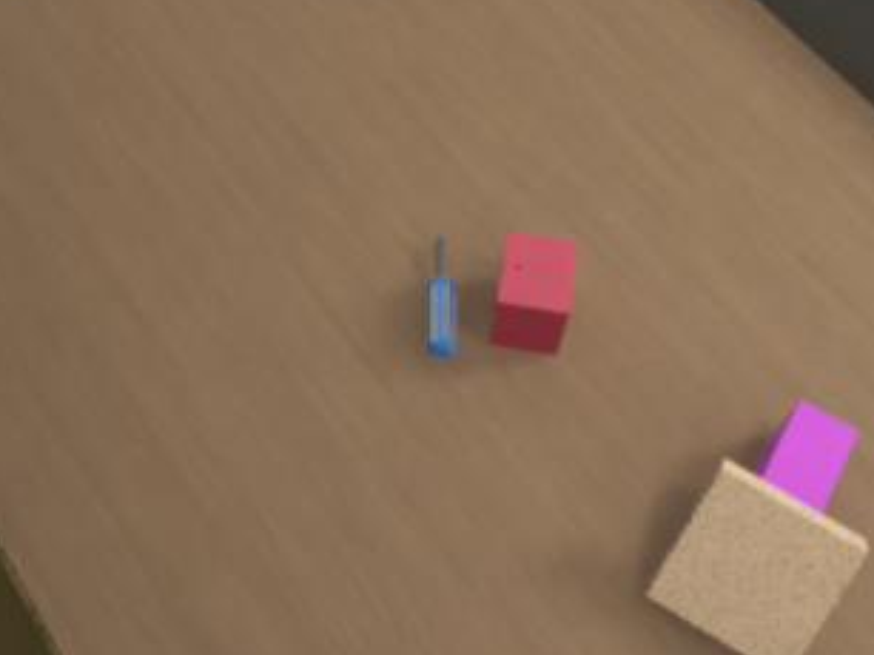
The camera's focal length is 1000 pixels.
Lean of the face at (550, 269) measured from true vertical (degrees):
90 degrees
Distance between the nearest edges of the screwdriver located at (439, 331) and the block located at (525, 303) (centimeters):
2.7cm
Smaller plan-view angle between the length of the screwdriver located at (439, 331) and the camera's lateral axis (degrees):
90 degrees
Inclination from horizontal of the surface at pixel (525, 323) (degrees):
90 degrees
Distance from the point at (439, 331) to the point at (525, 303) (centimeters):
7.7cm
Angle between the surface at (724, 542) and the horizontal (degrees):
42 degrees
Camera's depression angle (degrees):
60 degrees
